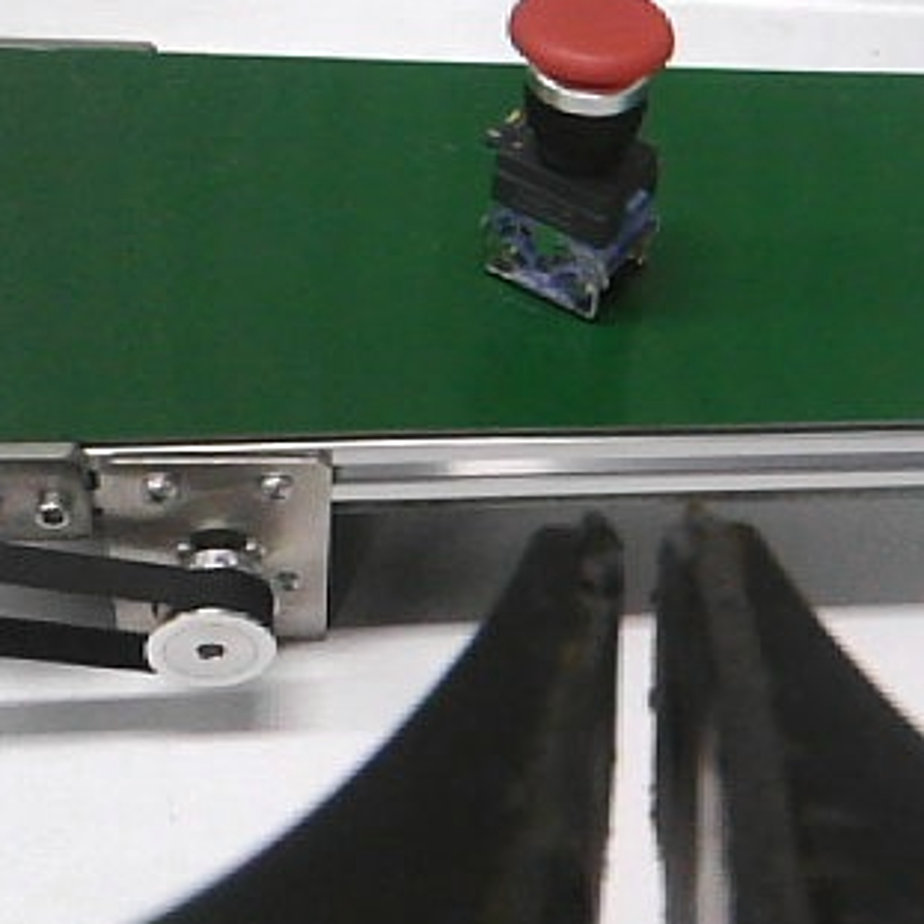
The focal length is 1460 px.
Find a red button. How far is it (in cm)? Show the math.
Location: (592, 37)
Endpoints: (512, 35), (672, 35)
Size in the image = 672 - 512 = 160 px
True size ≈ 3.6 cm
Distance = focal length · true size / size in the image = 1460 · 3.6 / 160 = 32.9 cm
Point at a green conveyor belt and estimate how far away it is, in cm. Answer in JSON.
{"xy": [63, 245], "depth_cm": 36.5}
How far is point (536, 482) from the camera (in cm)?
34.7
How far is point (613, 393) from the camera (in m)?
0.35
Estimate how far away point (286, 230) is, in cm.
38.0
